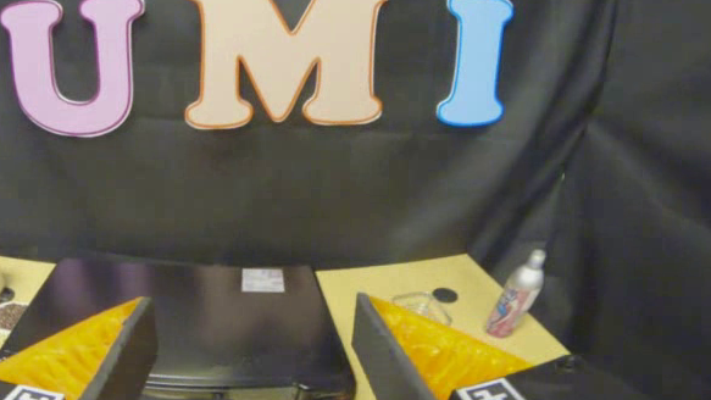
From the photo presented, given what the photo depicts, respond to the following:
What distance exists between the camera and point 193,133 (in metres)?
0.653

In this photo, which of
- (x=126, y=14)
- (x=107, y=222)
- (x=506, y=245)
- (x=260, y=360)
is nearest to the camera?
(x=260, y=360)

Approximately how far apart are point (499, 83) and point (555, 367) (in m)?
0.806

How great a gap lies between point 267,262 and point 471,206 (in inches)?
18.54

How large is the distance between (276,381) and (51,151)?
635 mm

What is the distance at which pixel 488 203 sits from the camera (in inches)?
35.68

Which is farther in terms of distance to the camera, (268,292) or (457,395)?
(268,292)

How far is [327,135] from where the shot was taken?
0.725m

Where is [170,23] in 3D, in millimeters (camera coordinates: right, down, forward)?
(-299, -335, 550)

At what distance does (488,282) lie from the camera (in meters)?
0.818

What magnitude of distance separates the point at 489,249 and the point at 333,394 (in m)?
0.764

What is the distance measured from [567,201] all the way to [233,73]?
3.071ft

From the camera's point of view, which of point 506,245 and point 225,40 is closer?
point 225,40

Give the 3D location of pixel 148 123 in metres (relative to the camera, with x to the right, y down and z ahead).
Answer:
(-0.361, -0.149, 0.621)

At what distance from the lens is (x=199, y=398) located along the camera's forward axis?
293 mm

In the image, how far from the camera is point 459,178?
85.4cm

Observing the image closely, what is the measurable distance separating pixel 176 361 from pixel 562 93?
3.155 feet

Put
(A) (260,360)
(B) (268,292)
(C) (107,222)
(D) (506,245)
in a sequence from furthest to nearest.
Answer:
(D) (506,245)
(C) (107,222)
(B) (268,292)
(A) (260,360)

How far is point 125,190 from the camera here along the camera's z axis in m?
0.664

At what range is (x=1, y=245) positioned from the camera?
24.47 inches

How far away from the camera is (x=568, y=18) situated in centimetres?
75.2

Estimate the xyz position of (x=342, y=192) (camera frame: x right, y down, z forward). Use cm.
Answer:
(-2.6, -1.7, 78.9)
